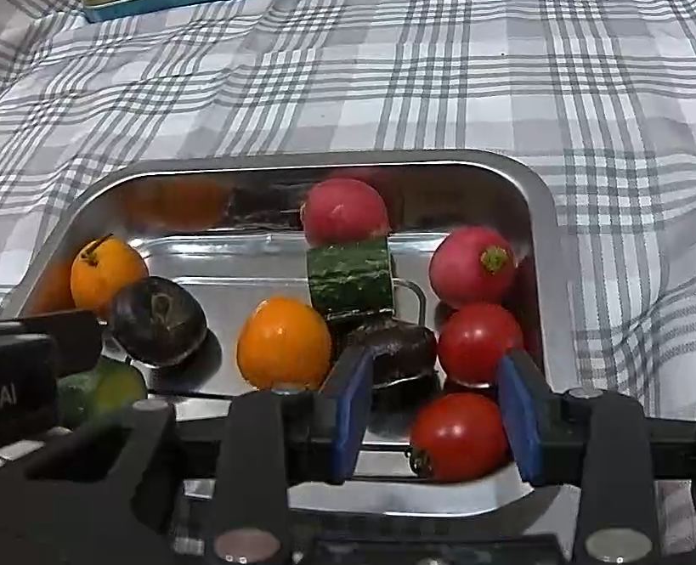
1. Let me know the depth of the red tomato at (459, 436). Answer in cm.
About 21.3 cm.
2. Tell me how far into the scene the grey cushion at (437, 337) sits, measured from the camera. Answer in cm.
Grey cushion not visible.
3. Report the depth value at the steel tray at (540, 196). Answer in cm.
About 27.5 cm.
